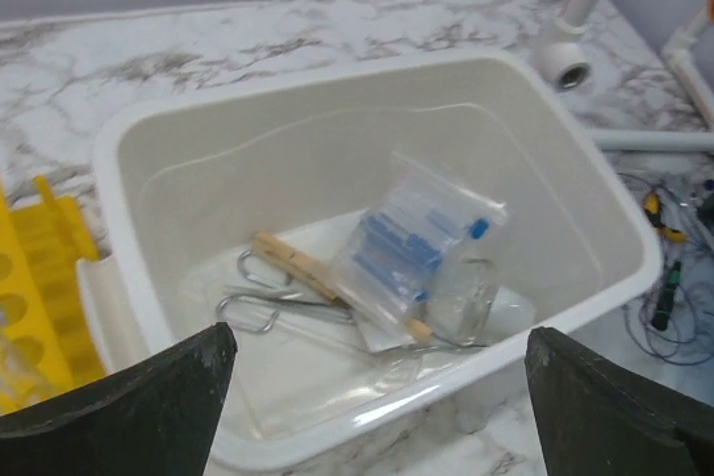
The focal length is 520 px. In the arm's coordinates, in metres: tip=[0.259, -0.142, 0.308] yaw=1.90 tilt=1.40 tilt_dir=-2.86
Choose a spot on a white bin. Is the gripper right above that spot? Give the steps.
White bin: at (284, 157)
Where the gripper would land: (330, 430)
Gap right in the picture: about -0.042 m
Gap up in the picture: about 0.219 m
Picture right, in the arm's axes = (cos(yaw), sin(yaw)) = (cos(1.90), sin(1.90)) = (-0.323, 0.946)
Picture up, in the arm's axes = (-sin(yaw), cos(yaw)) = (-0.946, -0.323)
Move = gap right * picture right + gap up * picture up = -0.042 * (-0.323, 0.946) + 0.219 * (-0.946, -0.323) = (-0.194, -0.110) m
Goal = tip + move = (0.259, -0.142) + (-0.194, -0.110) = (0.065, -0.252) m
Length of the move = sqrt((-0.194)^2 + (-0.110)^2) = 0.223 m
Lined up (within 0.02 m)? 0.223 >= 0.02, so no
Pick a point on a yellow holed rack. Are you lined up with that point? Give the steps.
Yellow holed rack: at (47, 332)
Where the gripper would land: (330, 430)
Gap right in the picture: about -0.169 m
Gap up in the picture: about 0.069 m
Picture right, in the arm's axes = (cos(yaw), sin(yaw)) = (cos(1.90), sin(1.90)) = (-0.323, 0.946)
Picture up, in the arm's axes = (-sin(yaw), cos(yaw)) = (-0.946, -0.323)
Move = gap right * picture right + gap up * picture up = -0.169 * (-0.323, 0.946) + 0.069 * (-0.946, -0.323) = (-0.011, -0.182) m
Goal = tip + move = (0.259, -0.142) + (-0.011, -0.182) = (0.248, -0.324) m
Length of the move = sqrt((-0.011)^2 + (-0.182)^2) = 0.182 m
Lined up (within 0.02 m)? 0.182 >= 0.02, so no
